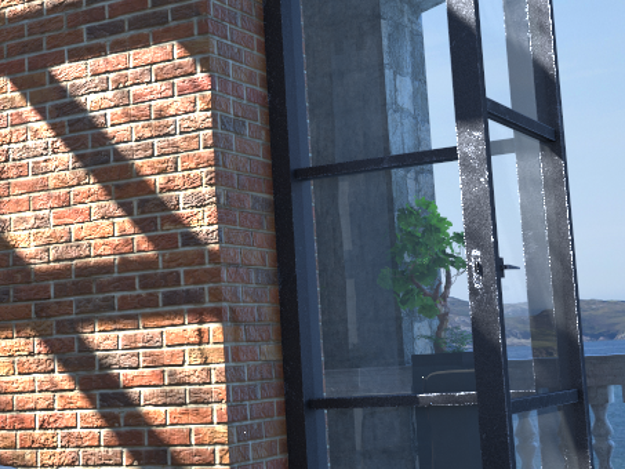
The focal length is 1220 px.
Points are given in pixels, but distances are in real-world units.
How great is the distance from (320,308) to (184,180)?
2.31 feet

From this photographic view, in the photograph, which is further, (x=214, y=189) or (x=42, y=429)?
(x=42, y=429)

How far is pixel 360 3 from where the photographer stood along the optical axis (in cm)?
444

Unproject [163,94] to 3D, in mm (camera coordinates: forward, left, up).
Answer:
(4233, 520, 488)

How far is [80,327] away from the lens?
4.34 meters

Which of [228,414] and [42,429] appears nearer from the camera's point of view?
[228,414]

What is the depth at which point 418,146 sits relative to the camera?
4297mm

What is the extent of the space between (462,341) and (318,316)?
0.56 metres

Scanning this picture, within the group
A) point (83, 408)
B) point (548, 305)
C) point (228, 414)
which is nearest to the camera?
point (548, 305)

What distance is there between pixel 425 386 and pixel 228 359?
2.28 ft

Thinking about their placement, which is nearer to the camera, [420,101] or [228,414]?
[228,414]

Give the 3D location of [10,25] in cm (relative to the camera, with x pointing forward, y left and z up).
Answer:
(458, 115, 79)

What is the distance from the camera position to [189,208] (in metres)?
4.15

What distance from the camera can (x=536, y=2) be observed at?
13.2 ft

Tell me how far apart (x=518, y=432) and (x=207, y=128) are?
149cm

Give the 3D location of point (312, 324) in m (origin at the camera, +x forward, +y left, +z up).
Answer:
(4.45, 0.00, -0.33)

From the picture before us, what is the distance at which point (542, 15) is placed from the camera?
159 inches

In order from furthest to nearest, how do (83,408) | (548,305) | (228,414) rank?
(83,408) > (228,414) > (548,305)

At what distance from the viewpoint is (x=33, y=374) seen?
4.42 m

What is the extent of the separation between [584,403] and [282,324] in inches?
43.8

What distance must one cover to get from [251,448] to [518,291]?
115cm

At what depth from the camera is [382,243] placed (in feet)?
14.2

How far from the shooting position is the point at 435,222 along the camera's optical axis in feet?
13.9
